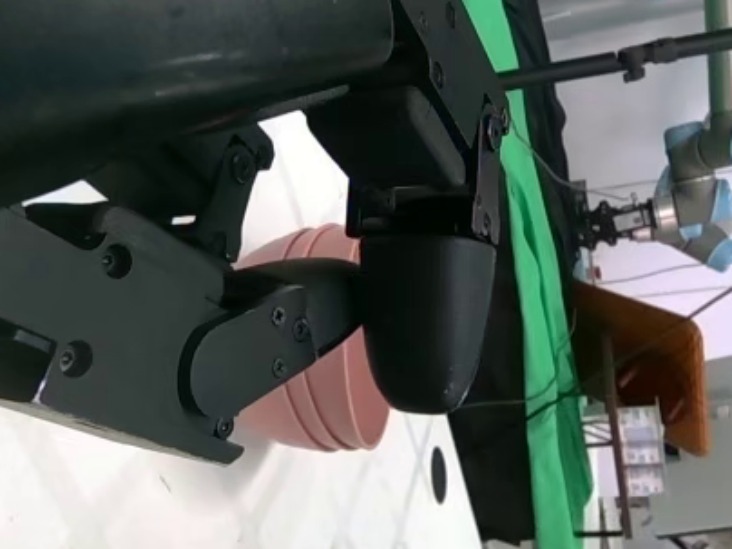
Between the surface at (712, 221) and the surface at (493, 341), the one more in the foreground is the surface at (493, 341).
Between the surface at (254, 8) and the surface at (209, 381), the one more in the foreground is the surface at (254, 8).
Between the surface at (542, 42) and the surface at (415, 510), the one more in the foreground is the surface at (415, 510).
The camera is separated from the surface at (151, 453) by 13 in.
